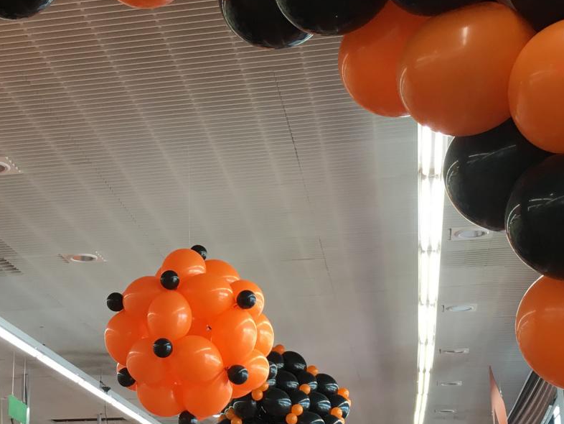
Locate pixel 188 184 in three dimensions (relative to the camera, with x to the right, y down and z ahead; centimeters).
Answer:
(-67, -20, 748)

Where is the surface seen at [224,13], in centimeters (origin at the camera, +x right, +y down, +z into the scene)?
(-14, -49, 258)

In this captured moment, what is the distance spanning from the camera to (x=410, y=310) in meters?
11.0

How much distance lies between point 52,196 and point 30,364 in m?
6.45

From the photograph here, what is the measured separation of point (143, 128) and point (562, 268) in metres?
4.91

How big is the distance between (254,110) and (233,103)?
0.56 ft

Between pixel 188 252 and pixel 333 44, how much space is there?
1512 millimetres

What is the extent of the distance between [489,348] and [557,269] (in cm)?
1126

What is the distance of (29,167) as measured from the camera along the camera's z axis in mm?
7042

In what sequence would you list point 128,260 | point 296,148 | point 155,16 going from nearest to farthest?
point 155,16 → point 296,148 → point 128,260

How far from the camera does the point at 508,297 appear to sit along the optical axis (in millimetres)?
10728

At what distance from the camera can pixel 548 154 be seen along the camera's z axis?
2034 millimetres

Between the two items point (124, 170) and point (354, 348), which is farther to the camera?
point (354, 348)

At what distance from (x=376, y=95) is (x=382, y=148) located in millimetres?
4693

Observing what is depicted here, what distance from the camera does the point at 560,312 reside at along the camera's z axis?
195cm

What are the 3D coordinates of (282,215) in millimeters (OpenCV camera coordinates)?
(-6, 31, 8231)

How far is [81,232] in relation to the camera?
27.7ft

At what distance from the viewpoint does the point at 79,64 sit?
5.66m

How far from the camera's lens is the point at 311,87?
6064 millimetres

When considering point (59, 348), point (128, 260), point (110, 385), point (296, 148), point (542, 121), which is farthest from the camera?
point (110, 385)

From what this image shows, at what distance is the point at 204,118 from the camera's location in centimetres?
641

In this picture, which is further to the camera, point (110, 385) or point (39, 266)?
point (110, 385)

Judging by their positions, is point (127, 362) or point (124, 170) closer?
point (127, 362)
